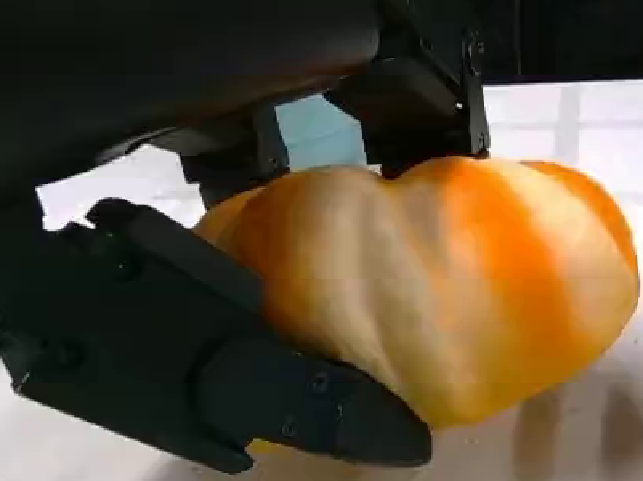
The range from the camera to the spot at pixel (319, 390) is 10.2 cm.
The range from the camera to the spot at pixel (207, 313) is 9.4 cm.
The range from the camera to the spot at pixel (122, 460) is 17.3 cm.
